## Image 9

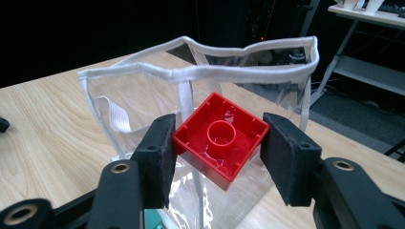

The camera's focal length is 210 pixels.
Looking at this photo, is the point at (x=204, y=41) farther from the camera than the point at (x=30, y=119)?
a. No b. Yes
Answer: b.
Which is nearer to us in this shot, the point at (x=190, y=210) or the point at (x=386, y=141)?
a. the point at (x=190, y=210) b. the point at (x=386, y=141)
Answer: a.
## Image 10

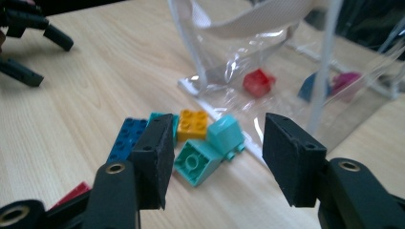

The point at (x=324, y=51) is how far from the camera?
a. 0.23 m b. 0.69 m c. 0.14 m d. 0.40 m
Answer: c.
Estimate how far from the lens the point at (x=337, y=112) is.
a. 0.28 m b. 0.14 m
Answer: a.
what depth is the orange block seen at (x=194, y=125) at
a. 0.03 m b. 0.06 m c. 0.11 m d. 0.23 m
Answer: d.
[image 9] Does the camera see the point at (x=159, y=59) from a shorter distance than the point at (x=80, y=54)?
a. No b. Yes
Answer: b.
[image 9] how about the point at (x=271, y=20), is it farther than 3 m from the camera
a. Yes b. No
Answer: b.
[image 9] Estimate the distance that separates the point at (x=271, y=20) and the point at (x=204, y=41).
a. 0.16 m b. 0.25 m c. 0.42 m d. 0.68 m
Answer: d.
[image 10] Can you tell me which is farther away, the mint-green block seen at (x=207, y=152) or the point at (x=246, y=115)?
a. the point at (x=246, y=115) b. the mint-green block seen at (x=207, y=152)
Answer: a.
